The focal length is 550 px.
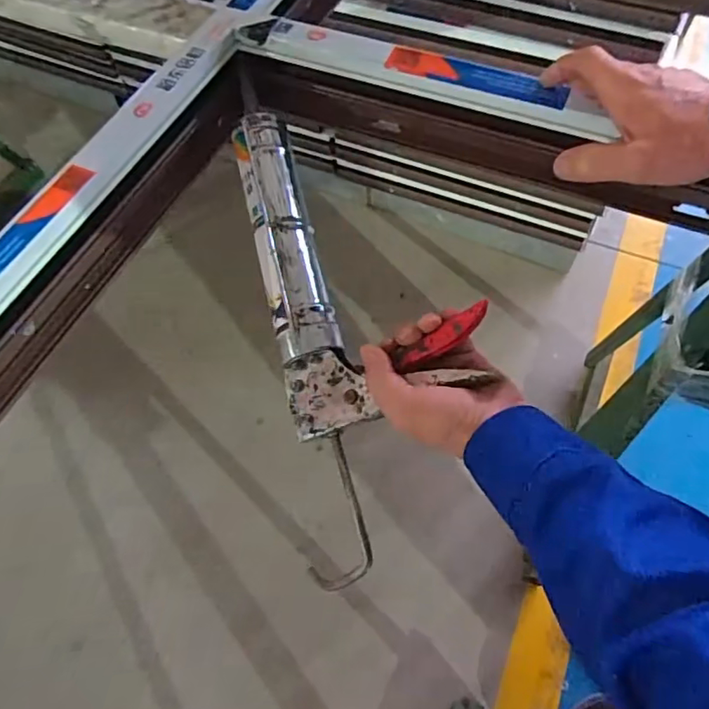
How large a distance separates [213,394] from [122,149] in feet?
2.91

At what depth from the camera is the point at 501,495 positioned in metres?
0.36

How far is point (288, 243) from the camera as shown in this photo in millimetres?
459

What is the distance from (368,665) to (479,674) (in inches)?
8.20

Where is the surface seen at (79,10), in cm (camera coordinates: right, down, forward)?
(-33.2, -41.5, 66.1)

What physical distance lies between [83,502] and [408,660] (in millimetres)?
704

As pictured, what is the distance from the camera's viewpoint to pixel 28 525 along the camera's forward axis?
3.376ft

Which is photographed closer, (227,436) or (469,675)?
(469,675)

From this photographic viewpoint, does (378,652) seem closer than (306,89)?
No

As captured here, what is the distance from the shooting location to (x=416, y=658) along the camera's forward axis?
1.05 meters

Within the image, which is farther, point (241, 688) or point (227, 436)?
point (227, 436)

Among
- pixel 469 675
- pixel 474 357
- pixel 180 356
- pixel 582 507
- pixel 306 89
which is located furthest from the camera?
pixel 180 356

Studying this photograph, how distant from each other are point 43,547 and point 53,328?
0.79 meters

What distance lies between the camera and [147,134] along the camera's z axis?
456mm

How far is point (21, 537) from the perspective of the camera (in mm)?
1017

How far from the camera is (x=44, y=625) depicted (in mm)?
989

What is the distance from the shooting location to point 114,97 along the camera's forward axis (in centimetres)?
171.3

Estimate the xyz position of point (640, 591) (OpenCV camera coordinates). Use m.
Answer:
(0.145, 0.120, 0.278)

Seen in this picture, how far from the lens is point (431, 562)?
1096mm

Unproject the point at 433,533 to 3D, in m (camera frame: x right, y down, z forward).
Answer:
(0.163, 0.368, 1.128)

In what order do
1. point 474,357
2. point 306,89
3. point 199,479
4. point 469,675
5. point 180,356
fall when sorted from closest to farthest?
point 474,357 < point 306,89 < point 469,675 < point 199,479 < point 180,356

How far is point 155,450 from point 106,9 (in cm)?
81.6

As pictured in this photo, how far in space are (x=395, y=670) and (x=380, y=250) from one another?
989 mm
